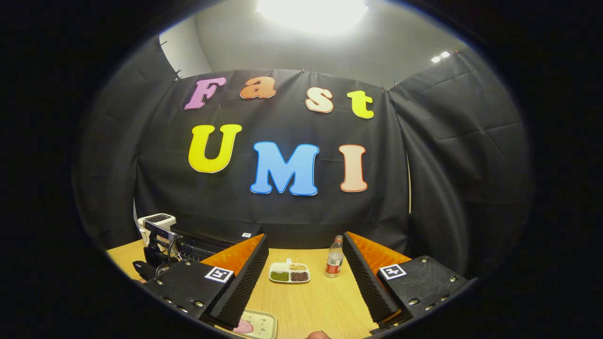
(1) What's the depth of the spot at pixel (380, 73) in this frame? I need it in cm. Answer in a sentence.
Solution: Looking through the camera, the spot at pixel (380, 73) is about 108.1cm away.
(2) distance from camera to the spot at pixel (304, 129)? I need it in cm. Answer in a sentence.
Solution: The spot at pixel (304, 129) sits 80.3cm from the camera.
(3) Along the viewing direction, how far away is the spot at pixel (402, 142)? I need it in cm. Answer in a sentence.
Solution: The distance between the lens and the spot at pixel (402, 142) is 86.9cm.
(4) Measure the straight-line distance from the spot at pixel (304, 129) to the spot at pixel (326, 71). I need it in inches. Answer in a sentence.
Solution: Going straight from the spot at pixel (304, 129) to the spot at pixel (326, 71) covers 33.4in.
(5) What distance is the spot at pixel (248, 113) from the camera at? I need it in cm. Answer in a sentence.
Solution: Relative to the camera, the spot at pixel (248, 113) sits at a depth of 76.5cm.
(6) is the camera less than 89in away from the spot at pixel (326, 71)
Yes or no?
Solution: yes
